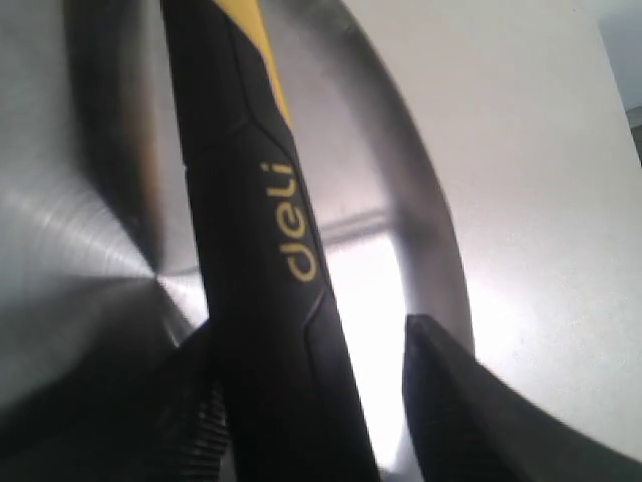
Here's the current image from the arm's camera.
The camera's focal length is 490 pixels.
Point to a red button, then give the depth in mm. Not in this picture
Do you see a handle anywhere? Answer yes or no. Yes
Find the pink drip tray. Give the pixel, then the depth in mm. Pink drip tray not visible
